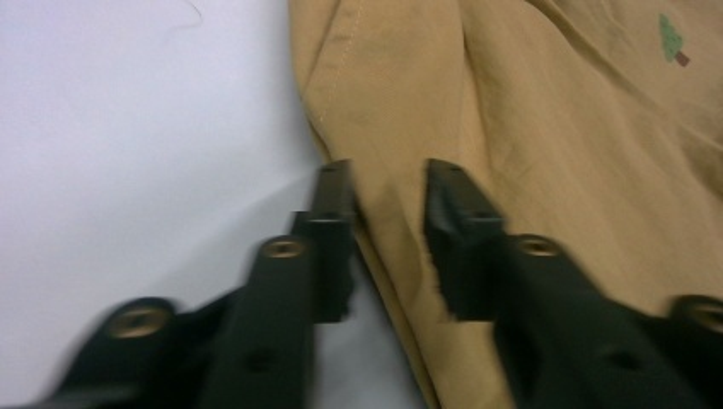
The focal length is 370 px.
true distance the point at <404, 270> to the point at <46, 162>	0.111 meters
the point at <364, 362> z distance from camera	0.106 meters
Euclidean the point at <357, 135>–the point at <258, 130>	0.036 meters
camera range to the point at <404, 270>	0.103 meters
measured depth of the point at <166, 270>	0.105 meters
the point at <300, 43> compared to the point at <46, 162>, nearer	the point at <46, 162>
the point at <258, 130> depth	0.130 meters
